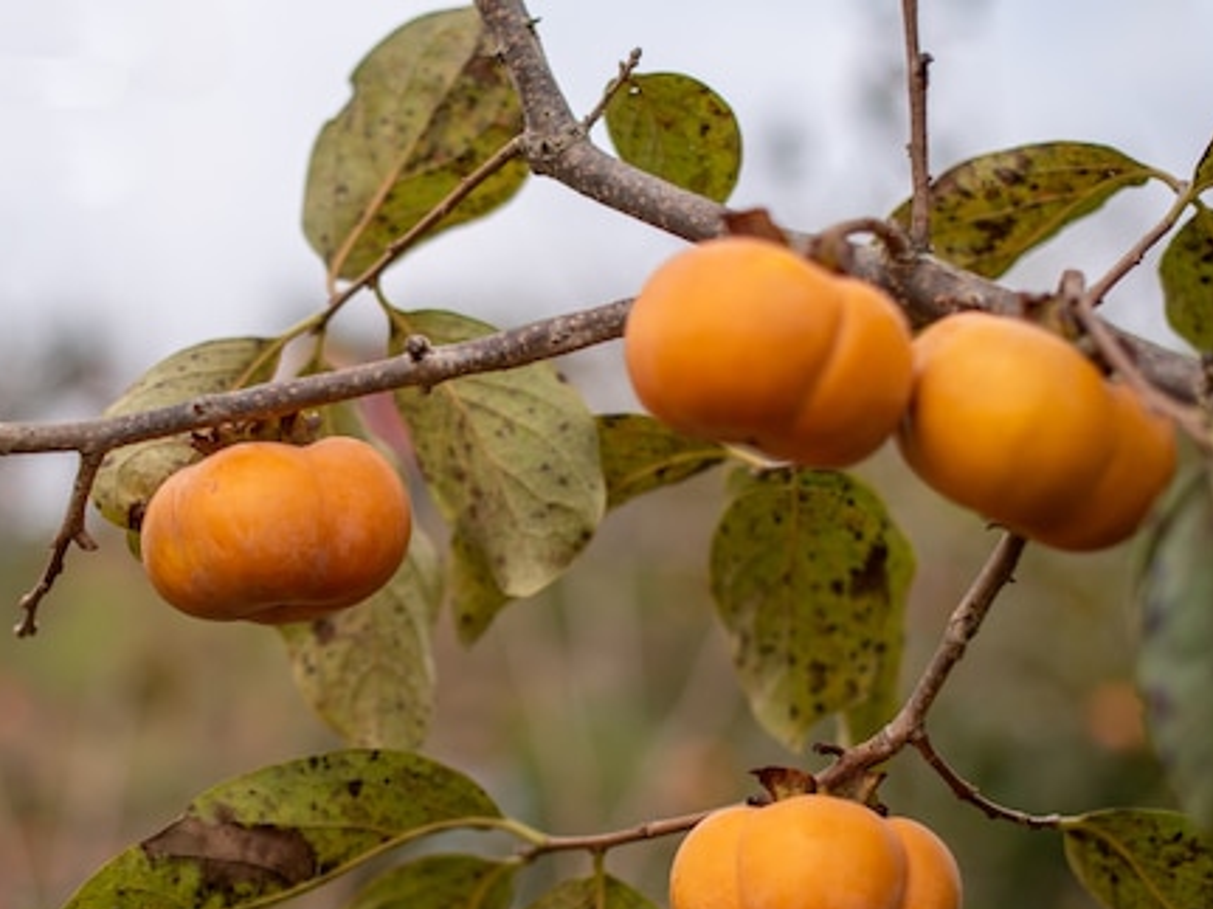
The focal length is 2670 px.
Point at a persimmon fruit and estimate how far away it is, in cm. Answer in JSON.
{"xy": [814, 893], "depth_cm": 60.0}
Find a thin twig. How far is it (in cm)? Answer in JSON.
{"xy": [932, 671], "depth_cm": 61.2}
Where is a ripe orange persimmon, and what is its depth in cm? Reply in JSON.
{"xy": [769, 353], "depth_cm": 52.1}
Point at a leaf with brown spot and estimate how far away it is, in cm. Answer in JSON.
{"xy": [268, 840], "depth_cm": 69.6}
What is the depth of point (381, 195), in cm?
79.5
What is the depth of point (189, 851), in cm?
68.1
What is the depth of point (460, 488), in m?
0.757
